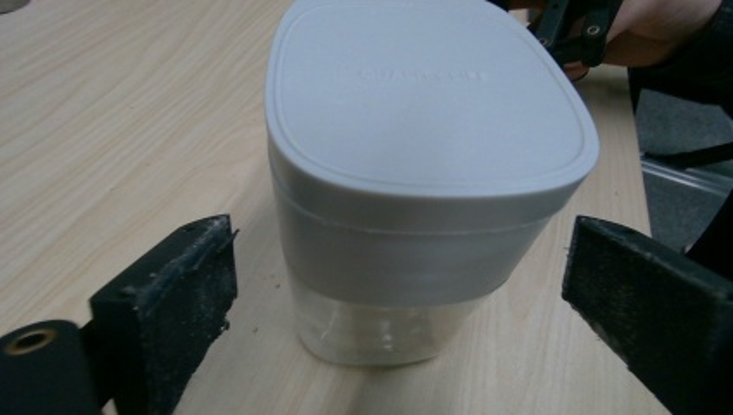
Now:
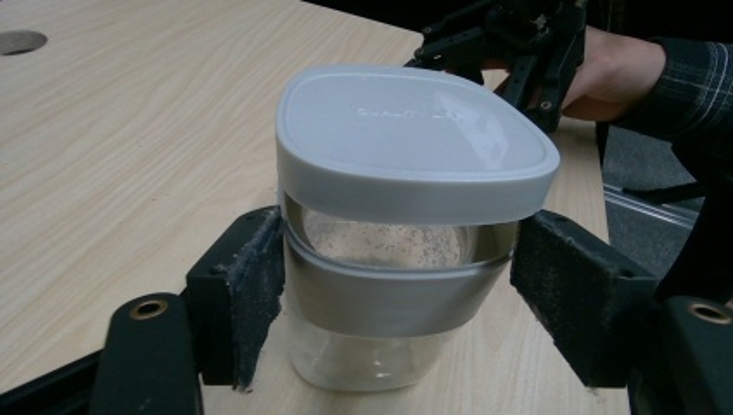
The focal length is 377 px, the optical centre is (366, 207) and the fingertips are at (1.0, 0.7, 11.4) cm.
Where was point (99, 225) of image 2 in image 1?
[89, 192]
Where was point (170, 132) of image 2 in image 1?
[164, 92]
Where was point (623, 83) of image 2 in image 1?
[676, 14]
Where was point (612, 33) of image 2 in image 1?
out of view
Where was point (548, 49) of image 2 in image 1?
out of view
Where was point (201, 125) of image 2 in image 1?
[197, 84]
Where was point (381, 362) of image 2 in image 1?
[395, 333]
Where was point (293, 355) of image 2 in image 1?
[299, 327]
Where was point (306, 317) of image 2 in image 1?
[309, 284]
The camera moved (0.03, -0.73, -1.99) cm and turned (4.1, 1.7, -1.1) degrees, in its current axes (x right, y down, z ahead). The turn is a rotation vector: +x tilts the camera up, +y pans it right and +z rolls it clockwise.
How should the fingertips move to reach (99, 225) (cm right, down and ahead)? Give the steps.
Match in image 1: (89, 192)
Lens distortion: small
With the camera's turn undone = (89, 192) rotated by (-4.1, -1.7, 1.1) degrees = (72, 213)
Disparity in x = 72 − 99 = -27 px
Pixels from centre = 72 − 366 = -294 px
Depth = (focal length × move right − pixels from centre × move ahead) / disparity = (377 × 0.03 − (-294) × (-1.99)) / (-27) = (11.31 − 585.06) / (-27) = -573.75 / (-27) = 21.2 cm
Right of the camera ≈ -15.2 cm
Down from the camera ≈ 1.0 cm
Offset = (right, down, depth) − fingertips = (-15.2, 1.0, 21.2) − (1.0, 0.7, 11.4) = (-16.2, 0.3, 9.8) cm
Between the fingers? no
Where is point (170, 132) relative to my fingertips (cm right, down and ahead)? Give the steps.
Match in image 1: (164, 92)
Lens distortion: small
With the camera's turn undone = (164, 92) rotated by (-4.1, -1.7, 1.1) degrees = (155, 115)
Disparity in y = 115 − 132 = -17 px
Pixels from centre = 115 − 207 = -92 px
Depth = (focal length × move down − pixels from centre × move ahead) / disparity = (377 × (-0.73) − (-92) × (-1.99)) / (-17) = (-275.21 − 183.08) / (-17) = -458.29 / (-17) = 27.0 cm
Right of the camera = (x − centre x) × depth / focal length = (170 − 366) × 27.0 / 377 = -14.0 cm
Down from the camera = (y − centre y) × depth / focal length = (132 − 207) × 27.0 / 377 = -5.4 cm
Offset = (right, down, depth) − fingertips = (-14.0, -5.4, 27.0) − (1.0, 0.7, 11.4) = (-15.0, -6.1, 15.6) cm
Between the fingers? no
